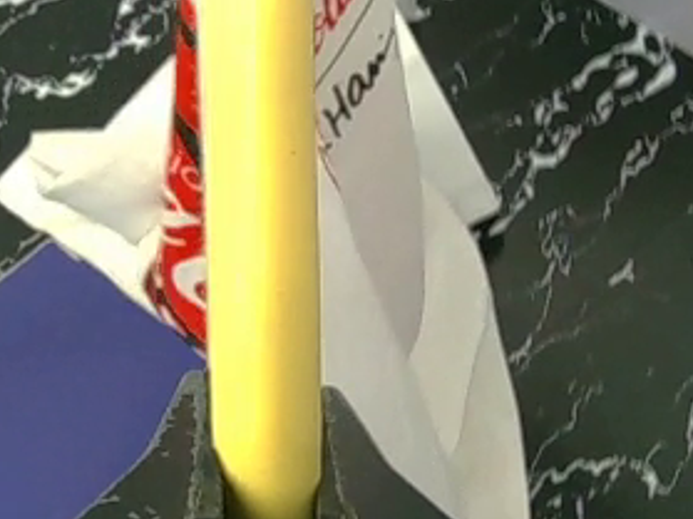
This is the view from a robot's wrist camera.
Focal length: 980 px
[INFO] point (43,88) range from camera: 64.7 centimetres
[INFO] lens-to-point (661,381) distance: 47.1 centimetres
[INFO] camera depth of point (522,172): 54.4 centimetres
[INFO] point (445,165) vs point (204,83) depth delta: 42.9 centimetres
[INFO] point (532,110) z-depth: 56.4 centimetres
